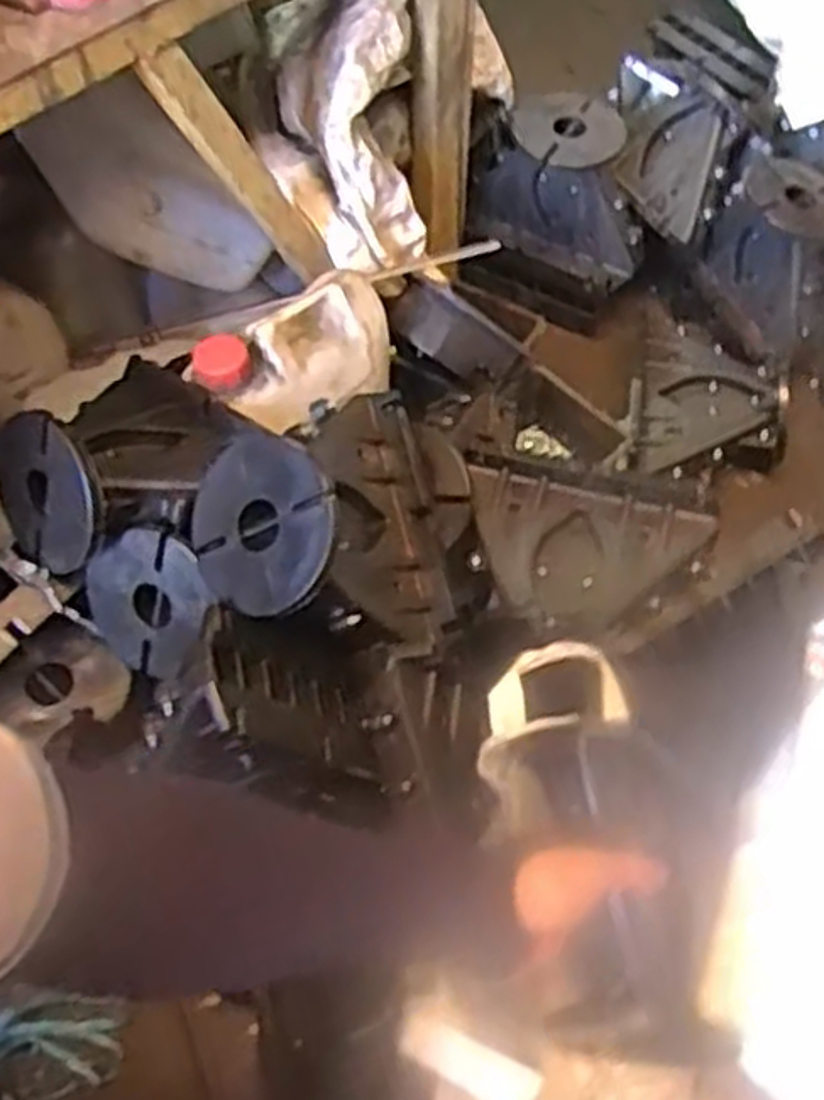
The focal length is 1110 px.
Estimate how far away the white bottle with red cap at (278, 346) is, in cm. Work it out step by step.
Endpoints: (186, 380), (375, 287)
Actual size ≈ 18.3 cm
Apparent size = √((375 − 186)² + (380 − 287)²) = 211 px
Distance = focal length × actual size / apparent size = 1110 × 18.3 / 211 = 96.3 cm
